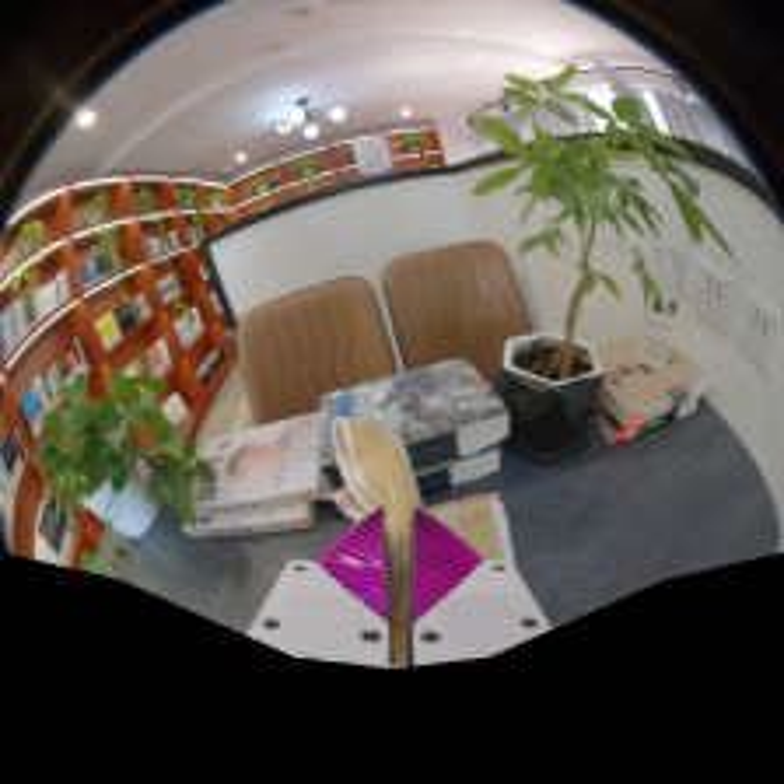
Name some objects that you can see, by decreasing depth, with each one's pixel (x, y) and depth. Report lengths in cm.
green leafy plant: [309, 173]; 340.7 cm
green leafy plant: [414, 145]; 336.4 cm
green leafy plant: [187, 194]; 217.2 cm
brown leather chair: [449, 302]; 87.2 cm
brown leather chair: [299, 348]; 78.6 cm
white book: [278, 463]; 37.4 cm
white book: [274, 516]; 33.3 cm
thick gray book: [442, 414]; 32.8 cm

